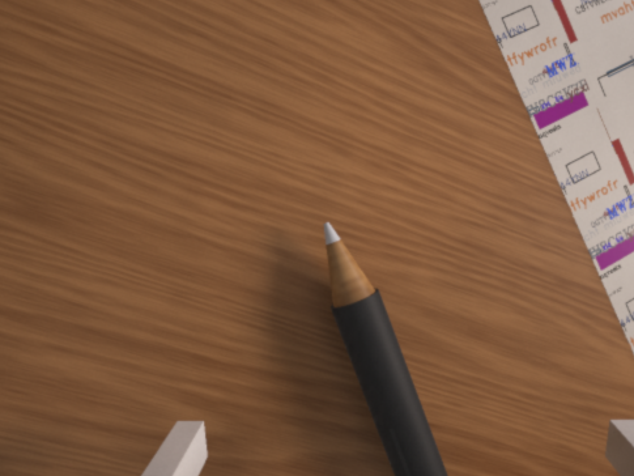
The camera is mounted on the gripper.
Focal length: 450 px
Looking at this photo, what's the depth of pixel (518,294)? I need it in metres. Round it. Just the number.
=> 0.15
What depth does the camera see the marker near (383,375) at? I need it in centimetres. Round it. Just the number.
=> 13
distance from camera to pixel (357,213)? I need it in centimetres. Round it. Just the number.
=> 15
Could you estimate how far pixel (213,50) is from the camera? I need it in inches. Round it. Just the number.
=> 6
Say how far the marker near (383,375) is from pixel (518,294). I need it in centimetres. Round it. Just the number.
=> 6
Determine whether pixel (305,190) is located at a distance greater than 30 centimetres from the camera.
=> no
